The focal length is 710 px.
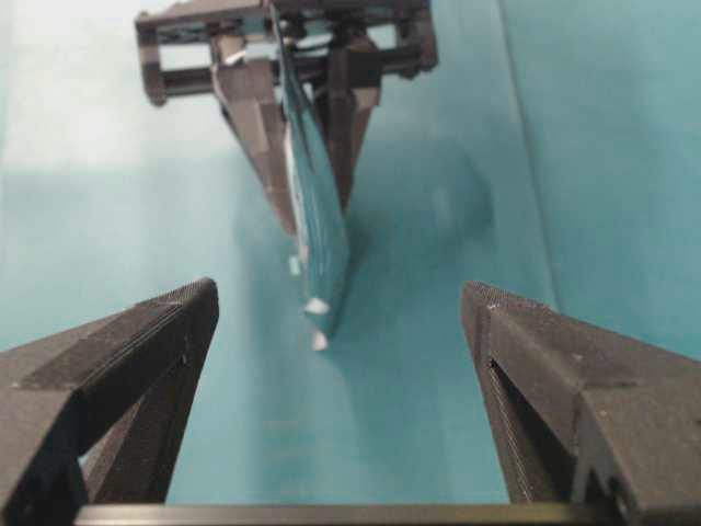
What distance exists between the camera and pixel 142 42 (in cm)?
33.5

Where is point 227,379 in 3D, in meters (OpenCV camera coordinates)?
(-0.069, 0.062, 0.413)

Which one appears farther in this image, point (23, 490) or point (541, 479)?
point (541, 479)

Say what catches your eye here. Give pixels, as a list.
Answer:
- bag [320, 235]

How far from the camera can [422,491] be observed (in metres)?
0.396

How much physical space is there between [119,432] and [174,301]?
0.99 inches

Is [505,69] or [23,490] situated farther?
[505,69]

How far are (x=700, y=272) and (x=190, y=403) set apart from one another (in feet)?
1.274

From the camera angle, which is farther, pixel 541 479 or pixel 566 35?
pixel 566 35

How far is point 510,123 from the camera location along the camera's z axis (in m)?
0.464

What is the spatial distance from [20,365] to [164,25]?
268 mm

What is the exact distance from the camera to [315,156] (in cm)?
29.8

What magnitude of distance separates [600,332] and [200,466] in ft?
1.071

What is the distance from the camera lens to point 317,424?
1.332 feet

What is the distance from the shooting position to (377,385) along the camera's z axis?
0.413 meters

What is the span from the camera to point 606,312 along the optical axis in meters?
0.428

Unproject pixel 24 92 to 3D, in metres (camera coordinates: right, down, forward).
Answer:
(-0.210, -0.118, 0.465)

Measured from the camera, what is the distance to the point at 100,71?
0.469m
